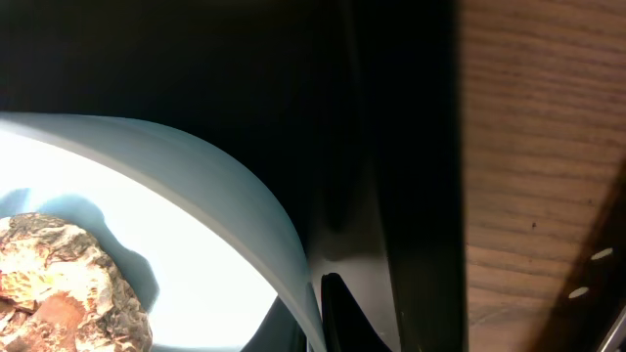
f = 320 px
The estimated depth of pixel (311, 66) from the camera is 8.4 centimetres.
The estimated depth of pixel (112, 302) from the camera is 9.8 centimetres.
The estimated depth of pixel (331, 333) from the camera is 6.8 centimetres.
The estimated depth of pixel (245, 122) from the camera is 9.0 centimetres.
